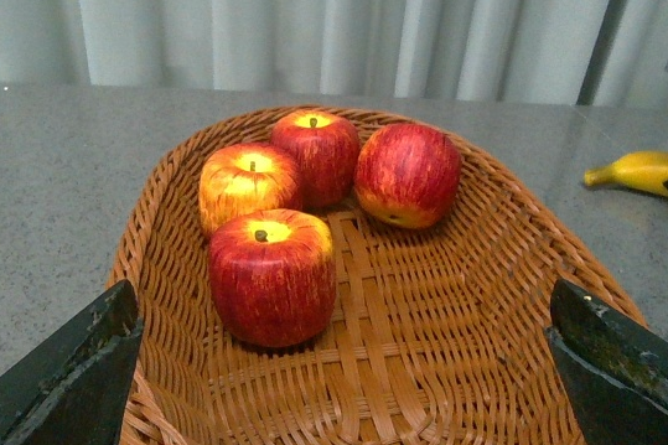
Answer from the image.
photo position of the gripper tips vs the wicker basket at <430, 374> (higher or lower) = higher
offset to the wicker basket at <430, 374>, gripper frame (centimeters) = right 6.3; down 14.1; forward 9.2
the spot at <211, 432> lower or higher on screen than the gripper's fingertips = lower
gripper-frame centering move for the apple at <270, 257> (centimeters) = left 1.8; down 7.9
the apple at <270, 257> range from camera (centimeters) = 23.6
